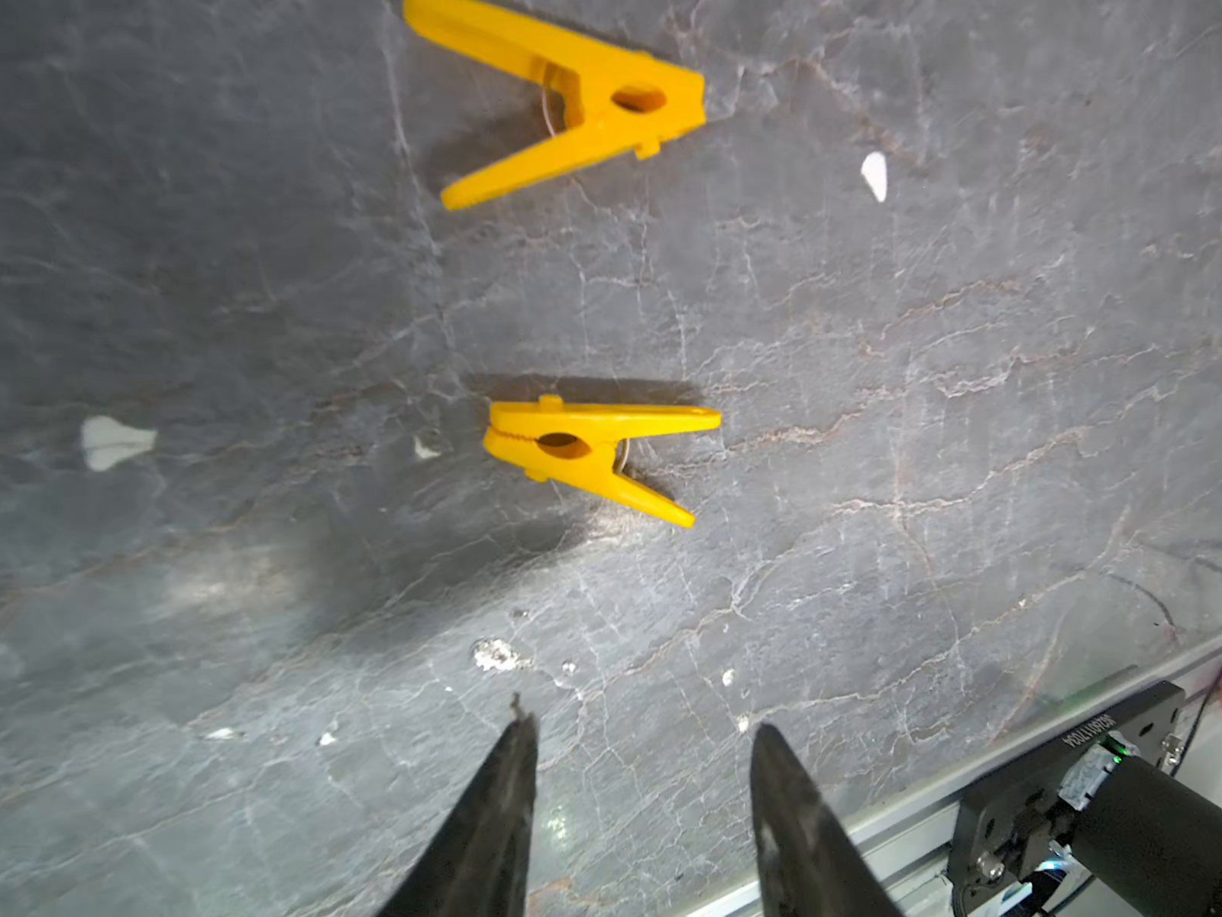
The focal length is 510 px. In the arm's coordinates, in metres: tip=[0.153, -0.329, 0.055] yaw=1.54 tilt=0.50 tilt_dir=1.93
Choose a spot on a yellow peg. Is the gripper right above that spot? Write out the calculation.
Yellow peg: pixel (634, 100)
Spot straight below the gripper: (562, 618)
Gap right in the picture ≈ 0.016 m
Gap up in the picture ≈ 0.110 m
Picture right, in the arm's axes = (cos(yaw), sin(yaw)) = (cos(1.54), sin(1.54)) = (0.031, 1.000)
Picture up, in the arm's axes = (-sin(yaw), cos(yaw)) = (-1.000, 0.031)
Move = gap right × picture right + gap up × picture up = 0.016 × (0.031, 1.000) + 0.110 × (-1.000, 0.031) = (-0.110, 0.019) m
Goal = tip + move = (0.153, -0.329) + (-0.110, 0.019) = (0.043, -0.310) m
Distance to move = √((-0.110)² + 0.019²) = 0.112 m
Lined up (within 0.02 m)? 0.112 ≥ 0.02, so no
